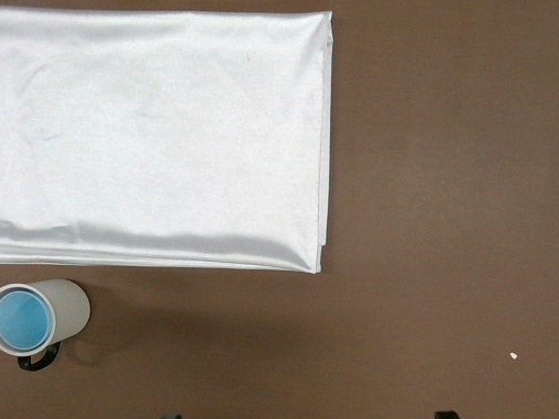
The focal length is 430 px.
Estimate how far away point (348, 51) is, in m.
0.58
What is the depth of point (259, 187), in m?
0.60
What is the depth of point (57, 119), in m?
0.60
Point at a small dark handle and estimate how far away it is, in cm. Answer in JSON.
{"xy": [40, 365], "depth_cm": 57.7}
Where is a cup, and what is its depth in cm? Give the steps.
Location: (30, 317)
Endpoints: (5, 286), (62, 339)
Apparent span = sqrt((62 - 5)^2 + (339 - 286)^2) = 78 px
Real span: about 9.3 cm
Depth = focal length * real span / apparent span = 430 * 9.3 / 78 = 51.3 cm
